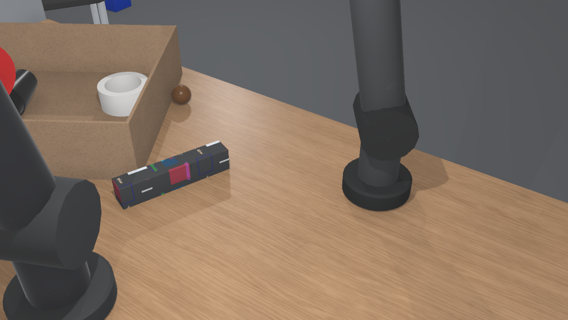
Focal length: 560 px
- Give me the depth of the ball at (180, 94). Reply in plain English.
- From the lens, the ball at (180, 94) is about 117.0 cm away.
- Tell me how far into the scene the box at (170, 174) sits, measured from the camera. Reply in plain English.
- The box at (170, 174) appears at a camera distance of 94.6 cm.
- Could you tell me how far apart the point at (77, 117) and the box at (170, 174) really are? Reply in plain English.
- A string stretched from the point at (77, 117) to the box at (170, 174) would measure 33.4 cm.
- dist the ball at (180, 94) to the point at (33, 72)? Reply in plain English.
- The 3D distance between the ball at (180, 94) and the point at (33, 72) comes to 40.5 cm.
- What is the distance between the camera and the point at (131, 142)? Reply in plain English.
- Along the camera's viewing axis, the point at (131, 142) is 94.1 cm out.
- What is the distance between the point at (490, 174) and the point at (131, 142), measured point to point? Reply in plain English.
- The actual distance between the point at (490, 174) and the point at (131, 142) is close to 145.6 cm.
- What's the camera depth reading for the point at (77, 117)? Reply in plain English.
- The point at (77, 117) has a depth from the camera of 115.4 cm.
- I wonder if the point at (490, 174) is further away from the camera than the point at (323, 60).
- No.
